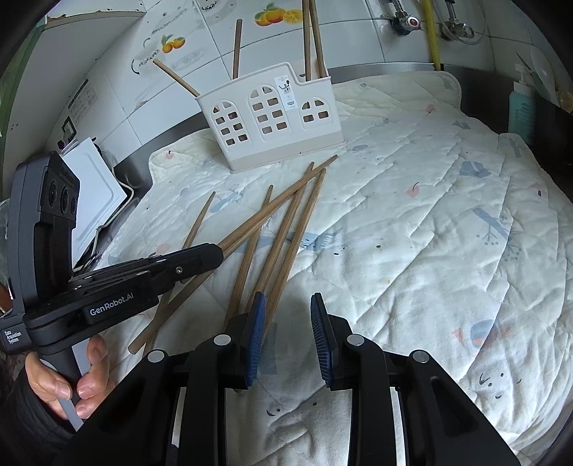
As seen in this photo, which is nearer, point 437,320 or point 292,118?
point 437,320

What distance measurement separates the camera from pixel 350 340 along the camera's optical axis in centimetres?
7.9

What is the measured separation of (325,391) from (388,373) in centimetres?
4.9

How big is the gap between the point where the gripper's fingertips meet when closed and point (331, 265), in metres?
0.047

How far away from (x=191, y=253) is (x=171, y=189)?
34.6 cm

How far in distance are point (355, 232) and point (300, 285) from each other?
61mm

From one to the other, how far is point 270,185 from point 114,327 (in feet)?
0.848

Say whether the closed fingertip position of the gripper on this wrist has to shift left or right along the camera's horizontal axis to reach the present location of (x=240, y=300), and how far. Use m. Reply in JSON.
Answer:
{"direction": "left", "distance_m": 0.035}

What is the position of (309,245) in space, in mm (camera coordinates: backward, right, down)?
(-178, 19, 1)

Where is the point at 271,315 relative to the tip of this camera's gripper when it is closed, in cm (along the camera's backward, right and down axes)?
(-1.1, -1.0, 1.1)

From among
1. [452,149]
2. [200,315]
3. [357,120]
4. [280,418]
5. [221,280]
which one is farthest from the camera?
[357,120]

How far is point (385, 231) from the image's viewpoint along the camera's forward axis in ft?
0.524

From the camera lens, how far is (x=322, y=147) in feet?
0.994

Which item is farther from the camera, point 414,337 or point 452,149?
point 452,149

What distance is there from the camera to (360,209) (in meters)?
0.187

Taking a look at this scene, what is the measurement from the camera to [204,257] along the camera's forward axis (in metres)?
0.151

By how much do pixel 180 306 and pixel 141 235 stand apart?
0.206m

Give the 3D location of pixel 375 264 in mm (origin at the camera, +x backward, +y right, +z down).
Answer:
(-143, 62, 14)

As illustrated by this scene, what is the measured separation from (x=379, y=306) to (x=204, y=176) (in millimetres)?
375

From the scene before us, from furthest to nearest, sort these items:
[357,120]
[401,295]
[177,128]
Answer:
[177,128], [357,120], [401,295]

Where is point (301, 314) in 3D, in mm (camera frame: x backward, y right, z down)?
(-136, 10, 45)

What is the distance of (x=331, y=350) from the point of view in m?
0.075

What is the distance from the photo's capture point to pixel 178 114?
43.5cm

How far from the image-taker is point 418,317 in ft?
0.352

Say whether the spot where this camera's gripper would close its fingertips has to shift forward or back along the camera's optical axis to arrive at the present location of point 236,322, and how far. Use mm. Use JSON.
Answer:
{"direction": "back", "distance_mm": 37}

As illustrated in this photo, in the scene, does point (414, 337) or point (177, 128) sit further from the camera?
point (177, 128)

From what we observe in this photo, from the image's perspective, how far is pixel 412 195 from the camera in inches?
6.97
